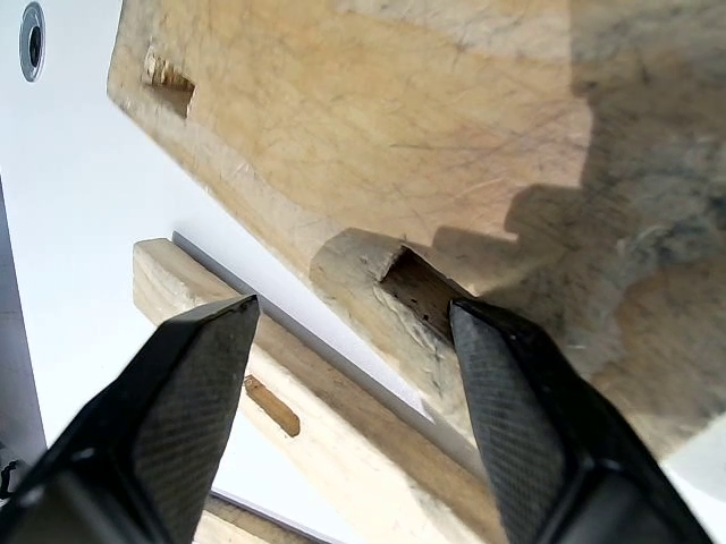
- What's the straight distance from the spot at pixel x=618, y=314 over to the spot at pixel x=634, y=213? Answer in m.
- 0.021 m
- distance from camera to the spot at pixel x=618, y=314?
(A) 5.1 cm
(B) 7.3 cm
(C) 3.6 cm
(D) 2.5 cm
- B
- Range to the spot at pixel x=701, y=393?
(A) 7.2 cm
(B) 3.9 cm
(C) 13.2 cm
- A
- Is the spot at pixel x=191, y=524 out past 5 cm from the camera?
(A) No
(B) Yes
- B
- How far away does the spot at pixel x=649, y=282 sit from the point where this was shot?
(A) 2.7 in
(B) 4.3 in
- A
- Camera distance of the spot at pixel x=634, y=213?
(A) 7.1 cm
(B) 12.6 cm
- A
